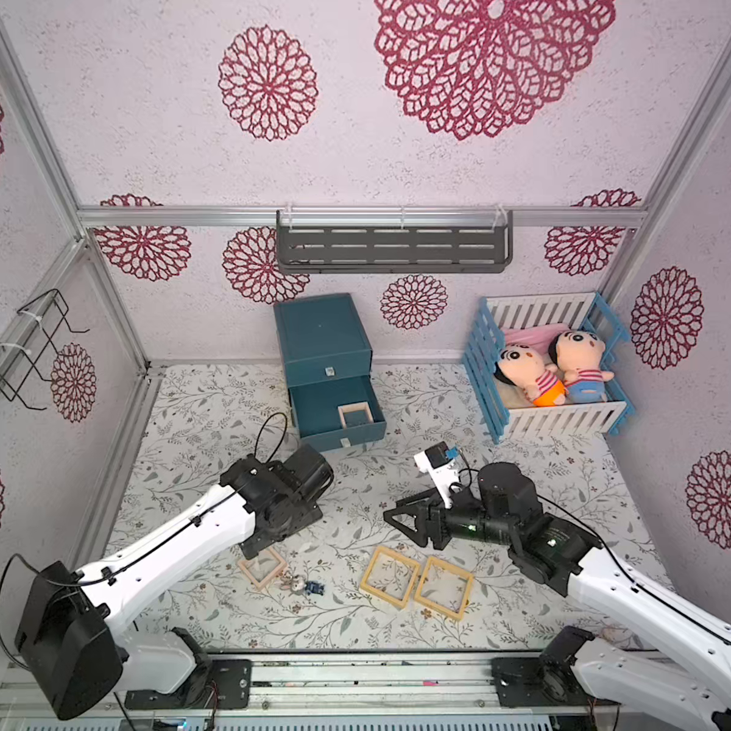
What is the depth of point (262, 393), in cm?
118.6
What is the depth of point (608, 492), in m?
0.99
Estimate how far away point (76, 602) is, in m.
0.48
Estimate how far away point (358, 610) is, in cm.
83.6
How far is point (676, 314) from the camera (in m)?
0.91
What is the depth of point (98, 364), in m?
1.05
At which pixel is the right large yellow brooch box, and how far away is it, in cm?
(441, 585), 86.3 cm
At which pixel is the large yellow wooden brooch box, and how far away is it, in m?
(391, 576), 0.875 m
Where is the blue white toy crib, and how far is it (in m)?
(545, 364), 1.080 m
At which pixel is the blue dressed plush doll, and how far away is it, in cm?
(576, 353), 104.1 cm
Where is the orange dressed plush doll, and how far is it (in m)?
(541, 384), 1.043 m
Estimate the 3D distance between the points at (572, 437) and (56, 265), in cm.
119.2
